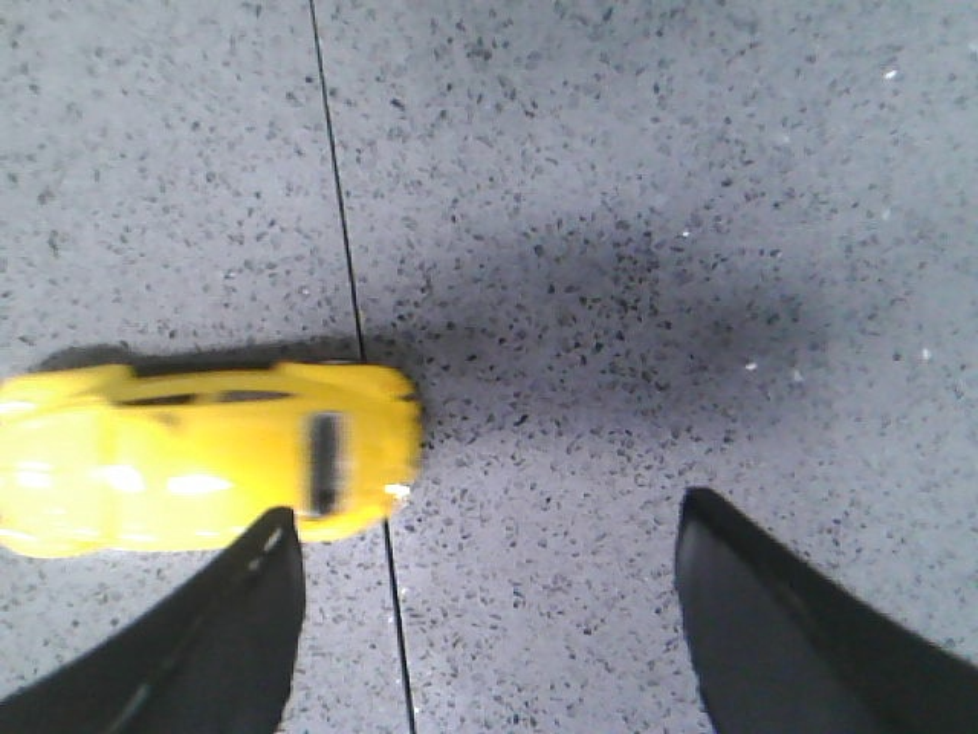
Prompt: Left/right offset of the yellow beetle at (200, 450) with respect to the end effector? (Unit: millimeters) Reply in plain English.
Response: Taken left-right from the claw, the yellow beetle at (200, 450) is located 74 mm left.

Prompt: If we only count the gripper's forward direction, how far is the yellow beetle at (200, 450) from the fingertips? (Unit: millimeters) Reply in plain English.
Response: The remaining forward travel before the fingers are even with the yellow beetle at (200, 450) is 69 mm.

